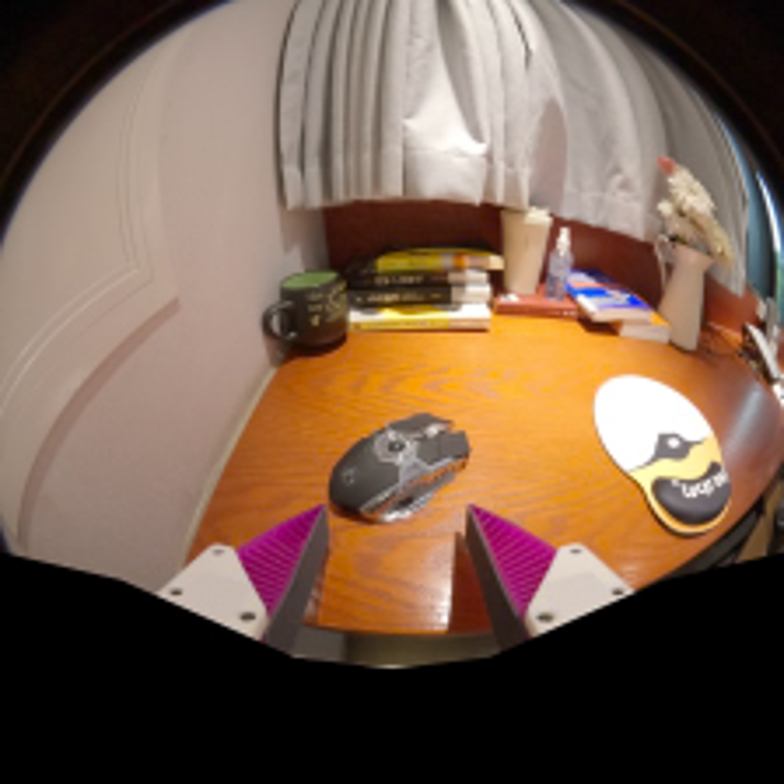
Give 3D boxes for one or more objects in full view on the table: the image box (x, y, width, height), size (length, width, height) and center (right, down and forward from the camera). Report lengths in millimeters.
- black computer mouse: [329, 413, 140, 109]; [114, 57, 37]; [6, 61, 236] mm

